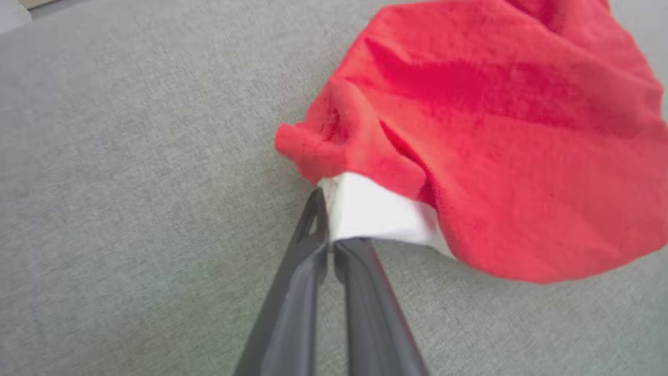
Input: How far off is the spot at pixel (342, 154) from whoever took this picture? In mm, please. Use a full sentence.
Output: The range from the camera to the spot at pixel (342, 154) is 109 millimeters.
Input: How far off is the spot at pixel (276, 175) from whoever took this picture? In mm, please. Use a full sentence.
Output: The range from the camera to the spot at pixel (276, 175) is 147 millimeters.
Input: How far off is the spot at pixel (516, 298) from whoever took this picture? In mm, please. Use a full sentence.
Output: The range from the camera to the spot at pixel (516, 298) is 159 millimeters.
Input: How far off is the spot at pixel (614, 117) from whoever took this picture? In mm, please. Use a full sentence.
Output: The range from the camera to the spot at pixel (614, 117) is 139 millimeters.
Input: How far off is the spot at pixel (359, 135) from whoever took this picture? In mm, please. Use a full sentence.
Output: The range from the camera to the spot at pixel (359, 135) is 113 millimeters.
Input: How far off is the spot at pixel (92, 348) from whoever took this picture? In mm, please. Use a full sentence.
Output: The range from the camera to the spot at pixel (92, 348) is 114 millimeters.
